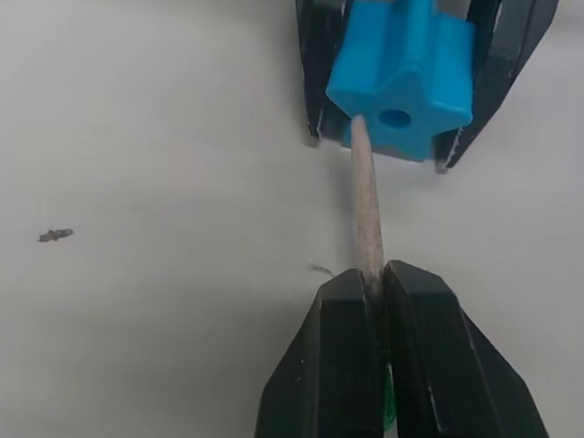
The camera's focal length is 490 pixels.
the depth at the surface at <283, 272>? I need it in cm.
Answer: 11.7cm
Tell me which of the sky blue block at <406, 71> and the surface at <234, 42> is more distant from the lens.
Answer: the surface at <234, 42>
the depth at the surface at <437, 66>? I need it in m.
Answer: 0.108m
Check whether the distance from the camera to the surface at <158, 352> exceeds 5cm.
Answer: yep
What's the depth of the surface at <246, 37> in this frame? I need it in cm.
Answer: 14.3cm
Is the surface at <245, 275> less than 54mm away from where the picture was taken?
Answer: nope
